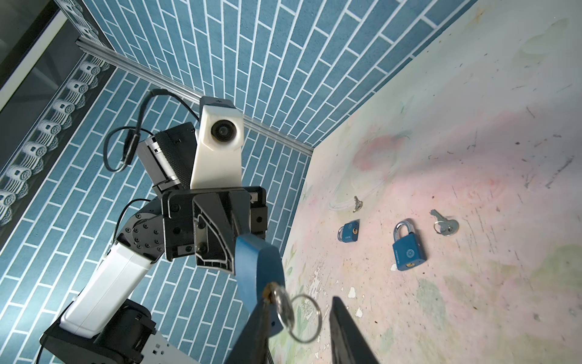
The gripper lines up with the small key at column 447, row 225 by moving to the right.
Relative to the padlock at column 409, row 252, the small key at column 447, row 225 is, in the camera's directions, 1.3 inches to the right, 1.4 inches up and 0.9 inches back.
